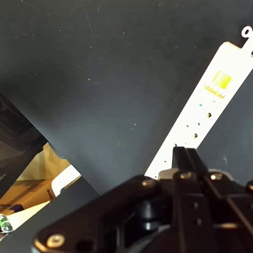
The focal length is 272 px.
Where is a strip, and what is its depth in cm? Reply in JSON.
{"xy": [185, 124], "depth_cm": 43.4}
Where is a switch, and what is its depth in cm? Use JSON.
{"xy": [222, 80], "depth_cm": 37.3}
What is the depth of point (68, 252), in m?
0.082
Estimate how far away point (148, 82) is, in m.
0.464
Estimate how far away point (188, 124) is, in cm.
43.2
